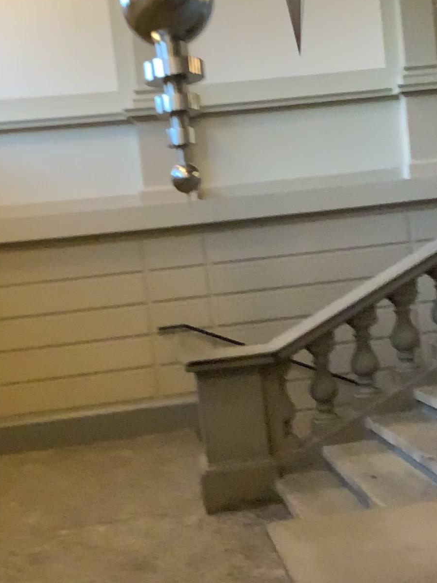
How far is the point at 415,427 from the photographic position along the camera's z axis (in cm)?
482

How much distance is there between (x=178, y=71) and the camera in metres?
4.74

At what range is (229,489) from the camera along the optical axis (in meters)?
4.82

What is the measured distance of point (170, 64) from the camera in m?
4.72

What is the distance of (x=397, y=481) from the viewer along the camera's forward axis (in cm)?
412

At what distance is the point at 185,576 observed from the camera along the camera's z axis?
12.8 feet

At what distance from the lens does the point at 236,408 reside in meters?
4.94

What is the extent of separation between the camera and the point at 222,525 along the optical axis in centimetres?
459

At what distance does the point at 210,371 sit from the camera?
16.2 feet
